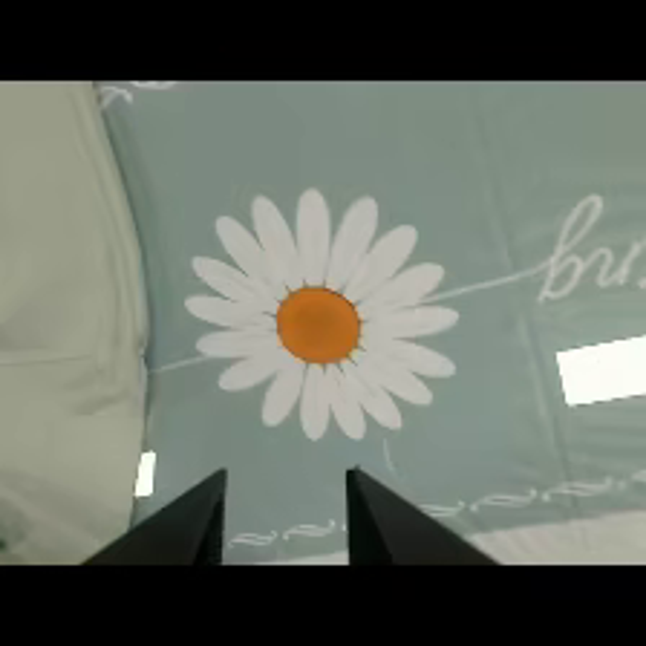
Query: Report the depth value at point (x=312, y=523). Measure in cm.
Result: 36.7
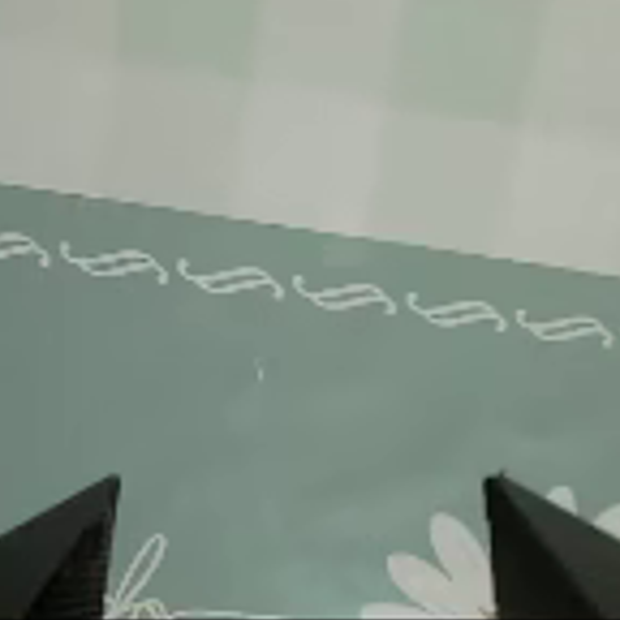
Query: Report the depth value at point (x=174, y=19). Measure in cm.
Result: 28.1
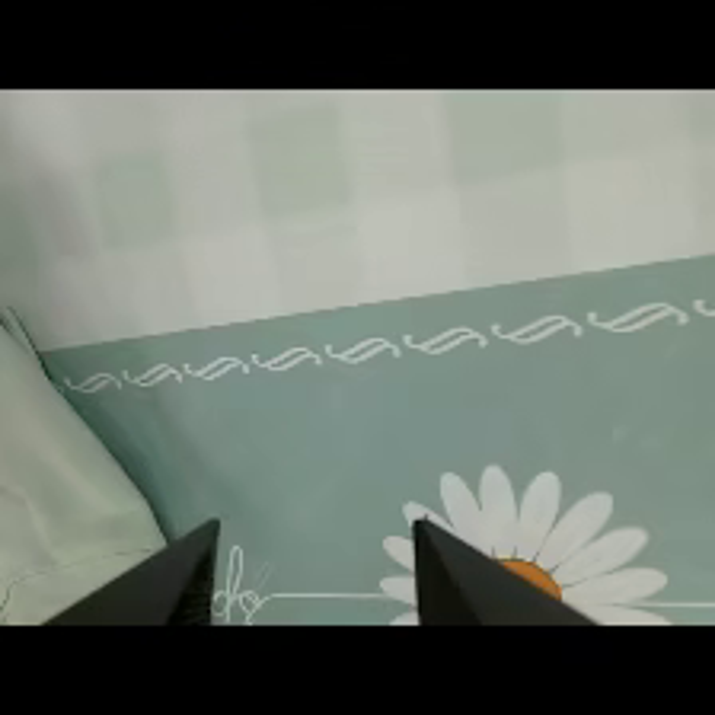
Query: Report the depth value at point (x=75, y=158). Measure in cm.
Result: 32.9
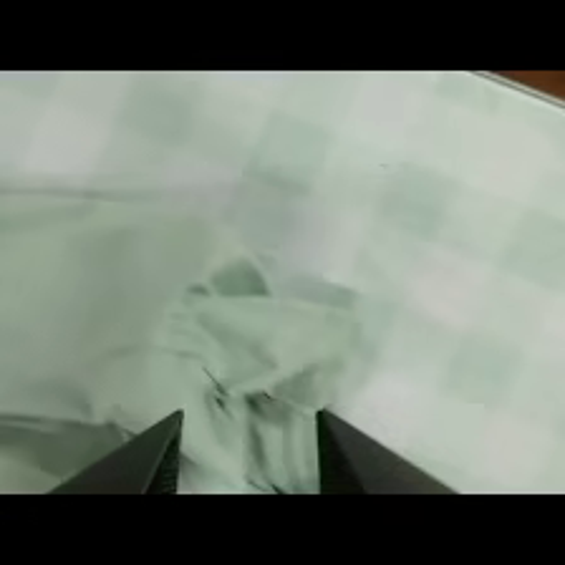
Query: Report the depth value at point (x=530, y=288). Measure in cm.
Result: 32.5
